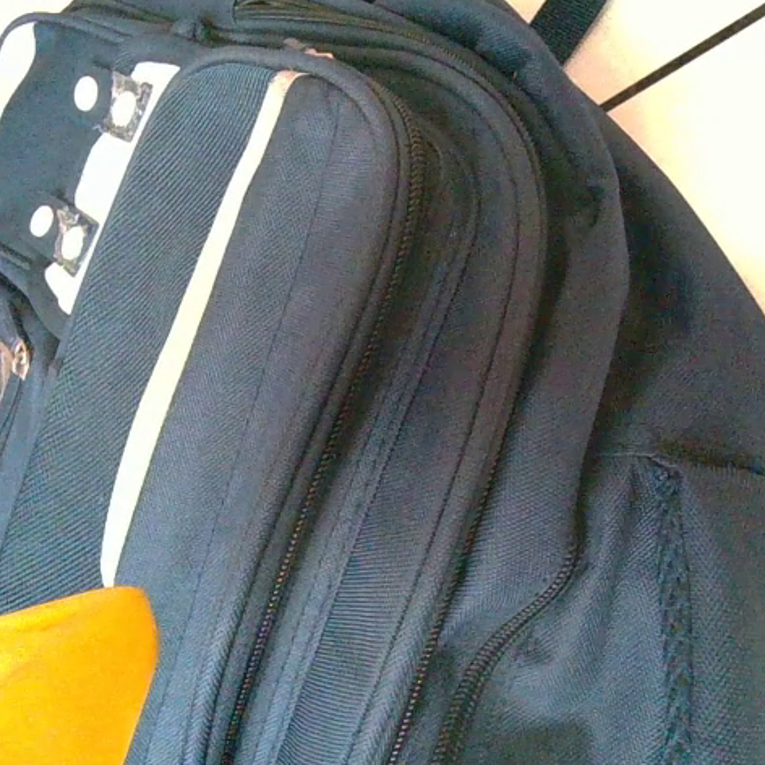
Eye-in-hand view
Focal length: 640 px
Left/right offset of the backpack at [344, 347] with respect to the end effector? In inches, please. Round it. 1in left
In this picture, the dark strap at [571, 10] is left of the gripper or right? right
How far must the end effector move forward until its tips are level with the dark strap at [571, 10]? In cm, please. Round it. 17cm
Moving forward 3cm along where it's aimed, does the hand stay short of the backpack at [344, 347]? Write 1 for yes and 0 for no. 1
